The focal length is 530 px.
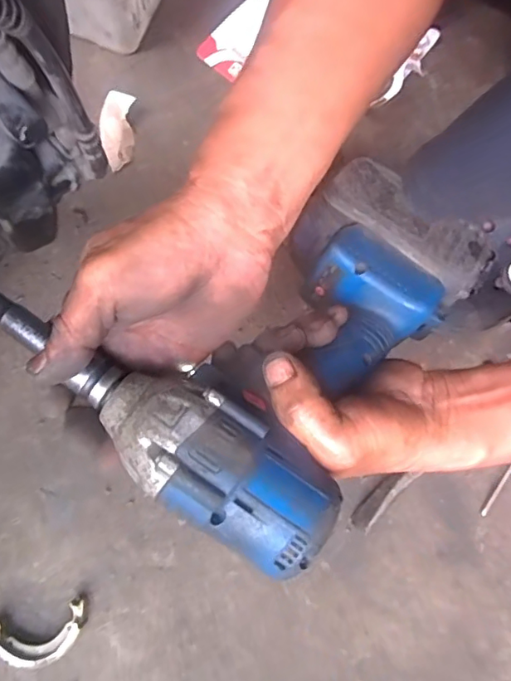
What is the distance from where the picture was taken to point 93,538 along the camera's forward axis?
1.351 ft

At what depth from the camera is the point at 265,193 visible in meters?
0.247

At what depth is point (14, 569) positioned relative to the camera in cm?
40.4

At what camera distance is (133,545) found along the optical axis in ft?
1.350

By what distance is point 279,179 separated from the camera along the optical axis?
0.250m

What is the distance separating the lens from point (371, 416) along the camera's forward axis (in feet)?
0.864

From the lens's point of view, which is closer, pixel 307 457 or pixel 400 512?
pixel 307 457

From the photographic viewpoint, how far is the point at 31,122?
0.650 feet

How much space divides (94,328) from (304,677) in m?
0.325

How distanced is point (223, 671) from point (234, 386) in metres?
0.257

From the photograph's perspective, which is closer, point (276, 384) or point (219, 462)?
point (219, 462)

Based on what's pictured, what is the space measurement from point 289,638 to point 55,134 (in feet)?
1.238

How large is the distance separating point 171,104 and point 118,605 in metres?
0.440

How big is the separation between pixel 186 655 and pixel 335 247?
322 millimetres

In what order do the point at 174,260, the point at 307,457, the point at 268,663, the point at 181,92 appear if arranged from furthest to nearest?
the point at 181,92 > the point at 268,663 > the point at 307,457 > the point at 174,260

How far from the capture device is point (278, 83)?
243mm

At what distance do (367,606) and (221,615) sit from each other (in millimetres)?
114

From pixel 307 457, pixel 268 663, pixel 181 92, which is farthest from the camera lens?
pixel 181 92

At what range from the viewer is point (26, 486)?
41.7 cm

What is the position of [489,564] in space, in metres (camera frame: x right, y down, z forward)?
(0.182, 0.175, 0.421)

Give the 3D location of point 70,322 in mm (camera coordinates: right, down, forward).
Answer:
(-84, -8, 236)

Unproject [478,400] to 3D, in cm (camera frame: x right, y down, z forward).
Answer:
(11.8, 3.2, 28.9)

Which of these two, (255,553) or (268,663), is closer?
(255,553)
